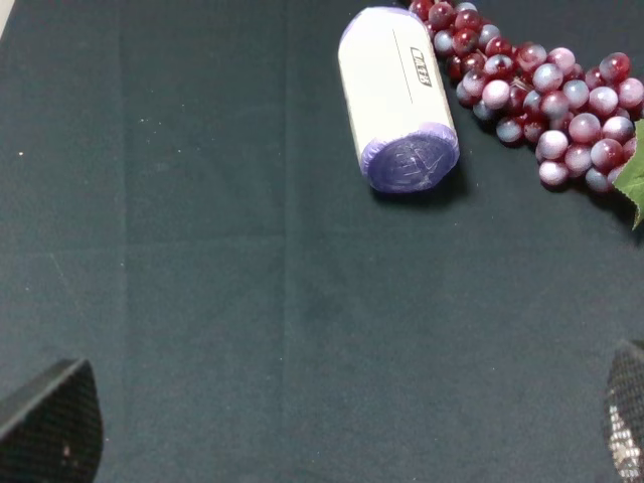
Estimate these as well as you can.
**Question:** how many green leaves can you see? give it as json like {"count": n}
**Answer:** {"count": 1}

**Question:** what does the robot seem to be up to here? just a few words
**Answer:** reaching for tabletop items

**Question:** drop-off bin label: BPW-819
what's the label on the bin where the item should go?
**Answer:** the item should go in the bin labelled BPW-819.

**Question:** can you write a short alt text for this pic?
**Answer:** a white and purple cylinder lies beside a bunch of red grapes on a dark cloth.

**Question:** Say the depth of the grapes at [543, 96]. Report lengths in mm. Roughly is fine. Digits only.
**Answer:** 403

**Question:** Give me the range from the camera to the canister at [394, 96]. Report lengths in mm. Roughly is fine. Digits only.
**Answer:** 384

